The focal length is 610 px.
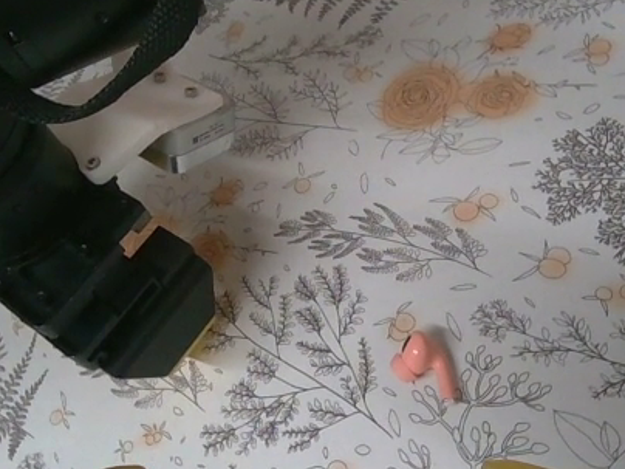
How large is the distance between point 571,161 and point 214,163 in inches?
7.70

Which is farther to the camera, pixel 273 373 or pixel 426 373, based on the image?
pixel 273 373

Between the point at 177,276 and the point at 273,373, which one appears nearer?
the point at 177,276

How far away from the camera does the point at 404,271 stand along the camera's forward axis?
279mm

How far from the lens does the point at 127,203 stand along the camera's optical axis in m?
0.231

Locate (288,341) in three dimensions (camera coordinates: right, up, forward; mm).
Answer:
(-11, -50, 284)

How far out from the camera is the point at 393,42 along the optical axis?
0.354 metres

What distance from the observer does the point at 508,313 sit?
0.825ft

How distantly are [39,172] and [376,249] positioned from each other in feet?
0.500

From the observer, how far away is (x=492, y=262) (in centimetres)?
26.5

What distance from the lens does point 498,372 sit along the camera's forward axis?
0.791 feet

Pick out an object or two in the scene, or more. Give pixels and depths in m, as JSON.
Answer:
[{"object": "earbuds", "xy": [427, 359], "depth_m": 0.245}]

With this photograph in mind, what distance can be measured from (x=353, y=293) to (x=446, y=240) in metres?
0.049

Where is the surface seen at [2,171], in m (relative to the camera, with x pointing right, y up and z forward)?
(-0.101, 0.021, 0.196)

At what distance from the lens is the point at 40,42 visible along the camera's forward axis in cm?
16.8

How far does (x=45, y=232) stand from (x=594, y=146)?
0.235 metres

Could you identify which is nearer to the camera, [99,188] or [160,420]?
[99,188]

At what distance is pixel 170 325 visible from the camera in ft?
0.821
